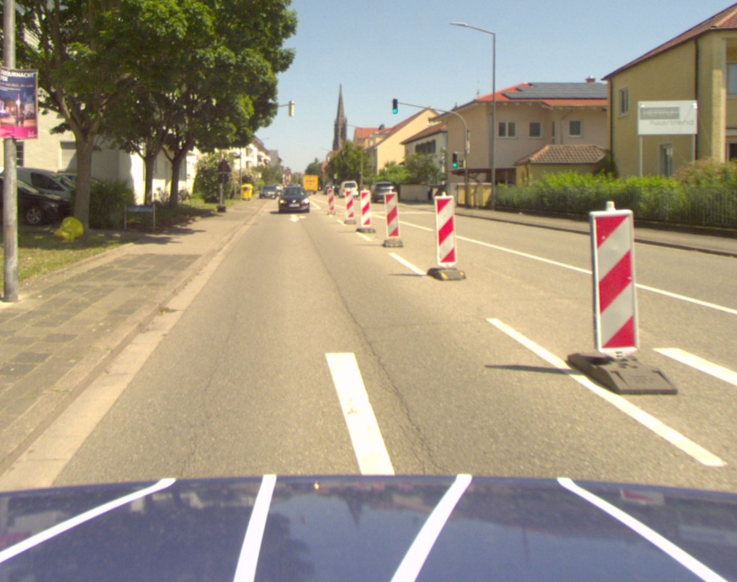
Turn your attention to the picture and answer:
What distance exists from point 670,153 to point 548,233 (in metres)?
10.7

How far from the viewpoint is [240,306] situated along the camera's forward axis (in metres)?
7.81

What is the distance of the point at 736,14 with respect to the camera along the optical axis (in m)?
22.7

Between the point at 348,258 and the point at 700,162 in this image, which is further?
the point at 700,162

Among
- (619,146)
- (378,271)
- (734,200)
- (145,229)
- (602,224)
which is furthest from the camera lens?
(619,146)

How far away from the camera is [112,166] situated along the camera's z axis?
2728cm

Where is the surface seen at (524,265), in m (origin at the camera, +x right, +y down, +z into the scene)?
(2.80, -0.59, 11.71)

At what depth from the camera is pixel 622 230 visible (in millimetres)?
18677

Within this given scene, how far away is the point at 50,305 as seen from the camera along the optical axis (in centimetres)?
700

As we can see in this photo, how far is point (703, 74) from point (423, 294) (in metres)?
19.6

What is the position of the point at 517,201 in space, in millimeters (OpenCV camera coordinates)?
(6562, -4296, 27903)

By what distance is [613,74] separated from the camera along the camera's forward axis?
30402 mm

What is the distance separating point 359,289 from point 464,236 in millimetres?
9052

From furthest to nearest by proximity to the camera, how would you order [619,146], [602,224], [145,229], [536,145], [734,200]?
[536,145] > [619,146] > [602,224] > [145,229] > [734,200]

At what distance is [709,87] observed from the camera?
72.9ft

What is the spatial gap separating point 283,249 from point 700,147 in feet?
56.5

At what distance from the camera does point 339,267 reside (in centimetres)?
1123

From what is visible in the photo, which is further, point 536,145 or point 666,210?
point 536,145

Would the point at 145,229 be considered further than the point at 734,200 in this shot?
Yes

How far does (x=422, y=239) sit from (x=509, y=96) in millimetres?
25559

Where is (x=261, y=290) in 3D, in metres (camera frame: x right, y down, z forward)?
(-1.75, -0.03, 9.01)

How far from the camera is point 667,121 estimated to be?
870 inches

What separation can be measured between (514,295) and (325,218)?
18.0 meters
